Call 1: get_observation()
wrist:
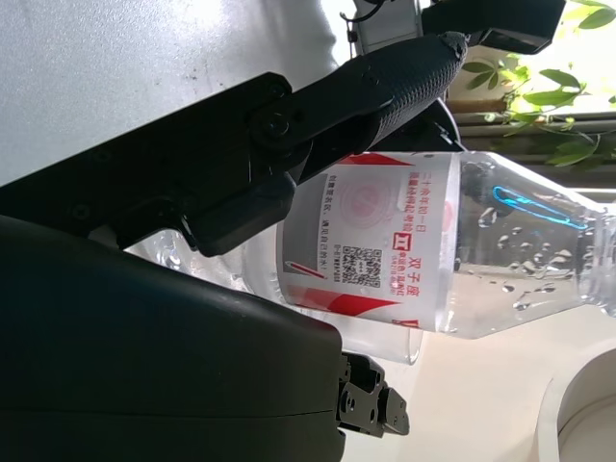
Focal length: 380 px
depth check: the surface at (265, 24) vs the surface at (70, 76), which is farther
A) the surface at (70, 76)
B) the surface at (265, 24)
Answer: B
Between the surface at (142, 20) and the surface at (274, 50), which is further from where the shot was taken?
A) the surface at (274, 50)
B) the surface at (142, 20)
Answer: A
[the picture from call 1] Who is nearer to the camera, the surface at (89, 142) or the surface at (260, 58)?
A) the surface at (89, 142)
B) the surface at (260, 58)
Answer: A
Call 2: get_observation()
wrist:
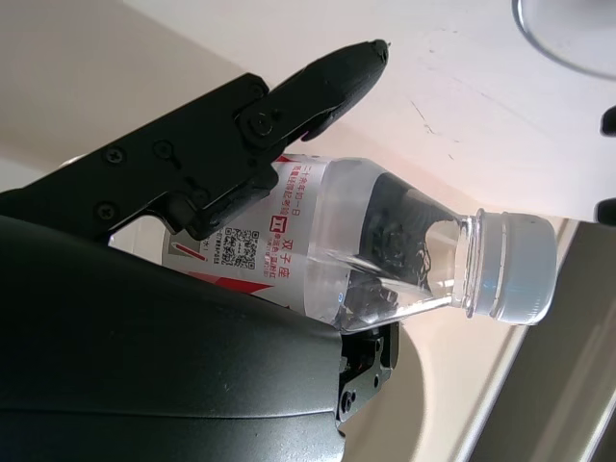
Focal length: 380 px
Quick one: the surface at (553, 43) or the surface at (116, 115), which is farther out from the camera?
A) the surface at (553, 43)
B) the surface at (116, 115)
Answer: B
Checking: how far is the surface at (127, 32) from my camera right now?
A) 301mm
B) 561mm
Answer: B
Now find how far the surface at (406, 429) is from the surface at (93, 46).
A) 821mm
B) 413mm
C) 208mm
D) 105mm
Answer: A
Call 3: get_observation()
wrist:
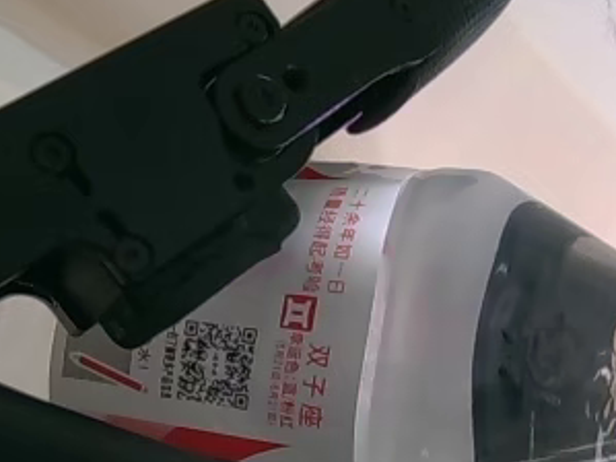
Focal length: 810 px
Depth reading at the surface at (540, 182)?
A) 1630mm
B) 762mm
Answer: B
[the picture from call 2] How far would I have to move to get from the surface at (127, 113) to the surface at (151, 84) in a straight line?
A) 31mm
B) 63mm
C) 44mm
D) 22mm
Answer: B
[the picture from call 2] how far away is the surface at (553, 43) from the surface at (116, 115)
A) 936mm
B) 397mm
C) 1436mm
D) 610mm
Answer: D
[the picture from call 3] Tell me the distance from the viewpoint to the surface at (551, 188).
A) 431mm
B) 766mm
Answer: B
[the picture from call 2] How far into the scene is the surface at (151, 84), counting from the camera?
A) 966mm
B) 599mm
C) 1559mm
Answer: B
